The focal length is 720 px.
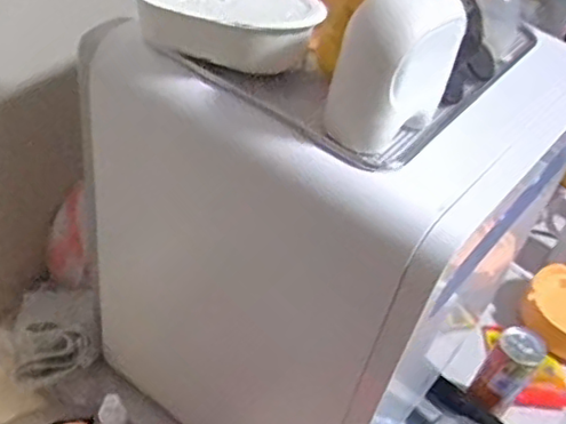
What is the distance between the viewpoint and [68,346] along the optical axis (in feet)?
2.50

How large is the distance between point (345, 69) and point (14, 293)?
0.54 m

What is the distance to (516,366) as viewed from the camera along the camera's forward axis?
772mm

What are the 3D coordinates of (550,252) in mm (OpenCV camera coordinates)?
(395, 61, 1088)

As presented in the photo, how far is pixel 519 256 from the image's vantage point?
1048 mm

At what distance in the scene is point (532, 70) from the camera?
699 millimetres

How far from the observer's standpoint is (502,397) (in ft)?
2.68

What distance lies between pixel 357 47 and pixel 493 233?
256 millimetres

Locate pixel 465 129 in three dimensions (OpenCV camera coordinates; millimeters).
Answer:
(195, -87, 792)

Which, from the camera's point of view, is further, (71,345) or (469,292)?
(469,292)

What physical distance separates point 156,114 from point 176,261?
14.6cm

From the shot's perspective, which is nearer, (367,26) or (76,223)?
(367,26)

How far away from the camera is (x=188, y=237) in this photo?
0.61 metres

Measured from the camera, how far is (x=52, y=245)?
2.808 ft

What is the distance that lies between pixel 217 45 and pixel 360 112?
11.1 cm

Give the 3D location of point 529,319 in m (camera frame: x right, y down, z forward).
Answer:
(0.323, 0.143, 0.956)

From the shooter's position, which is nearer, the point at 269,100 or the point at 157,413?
the point at 269,100

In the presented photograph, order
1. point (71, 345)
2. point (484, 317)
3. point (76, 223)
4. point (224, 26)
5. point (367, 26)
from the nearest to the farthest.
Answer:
point (367, 26) → point (224, 26) → point (71, 345) → point (76, 223) → point (484, 317)

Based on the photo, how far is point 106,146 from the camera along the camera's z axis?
0.60 m

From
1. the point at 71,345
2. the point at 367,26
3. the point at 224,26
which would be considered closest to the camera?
the point at 367,26

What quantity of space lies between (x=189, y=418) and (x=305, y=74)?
0.40 m

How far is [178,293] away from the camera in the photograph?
652 mm

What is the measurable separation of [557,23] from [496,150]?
693 mm
